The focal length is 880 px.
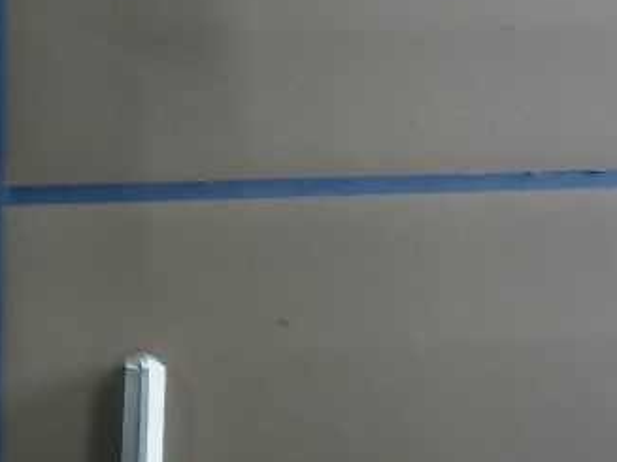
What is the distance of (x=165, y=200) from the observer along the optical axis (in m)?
0.430

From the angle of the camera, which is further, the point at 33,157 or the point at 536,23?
the point at 536,23

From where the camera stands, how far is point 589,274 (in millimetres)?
438

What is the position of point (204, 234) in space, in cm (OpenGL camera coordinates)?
(-5.0, -0.2, -42.8)

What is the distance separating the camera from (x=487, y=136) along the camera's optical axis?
0.447 metres

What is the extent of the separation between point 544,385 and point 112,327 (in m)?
0.212

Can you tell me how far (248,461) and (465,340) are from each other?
0.120 m

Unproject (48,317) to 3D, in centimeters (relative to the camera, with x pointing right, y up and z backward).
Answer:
(-12.2, -4.1, -41.7)

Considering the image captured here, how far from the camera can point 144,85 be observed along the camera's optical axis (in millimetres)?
439

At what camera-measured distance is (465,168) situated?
44.3 cm

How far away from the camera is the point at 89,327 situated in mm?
417

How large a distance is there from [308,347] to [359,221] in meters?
0.067

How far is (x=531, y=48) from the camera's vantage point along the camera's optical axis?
45.7 cm

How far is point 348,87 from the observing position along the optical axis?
0.446 m

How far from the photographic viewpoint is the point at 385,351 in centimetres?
42.4

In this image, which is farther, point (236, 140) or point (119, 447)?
point (236, 140)

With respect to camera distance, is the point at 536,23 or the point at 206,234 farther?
the point at 536,23

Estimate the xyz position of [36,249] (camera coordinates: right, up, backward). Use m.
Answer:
(-0.128, -0.009, -0.422)

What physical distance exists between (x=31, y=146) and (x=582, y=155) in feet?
0.899

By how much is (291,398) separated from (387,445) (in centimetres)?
5.2

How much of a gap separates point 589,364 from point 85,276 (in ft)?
0.820
